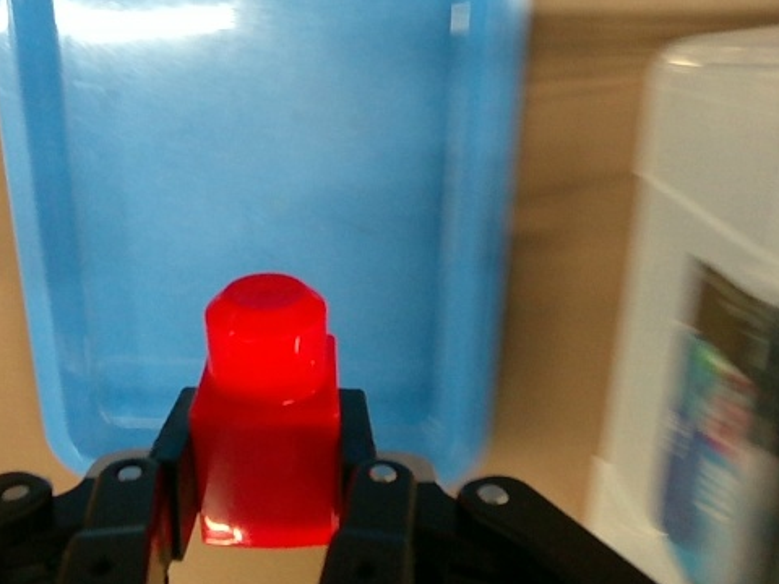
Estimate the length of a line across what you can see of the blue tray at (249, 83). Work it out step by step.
True size ≈ 26.2 cm
Opposite edges: (8, 186), (510, 186)
Size in the image = 510 - 8 = 502 px
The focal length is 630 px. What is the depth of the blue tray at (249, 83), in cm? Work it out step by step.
Distance from the camera = focal length · true size / size in the image = 630 · 26.2 / 502 = 32.9 cm
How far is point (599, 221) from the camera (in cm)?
35.3
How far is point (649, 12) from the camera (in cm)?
31.8
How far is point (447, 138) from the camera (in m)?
0.340
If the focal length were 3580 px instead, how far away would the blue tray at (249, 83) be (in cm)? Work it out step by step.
Distance from the camera = focal length · true size / size in the image = 3580 · 26.2 / 502 = 186.8 cm
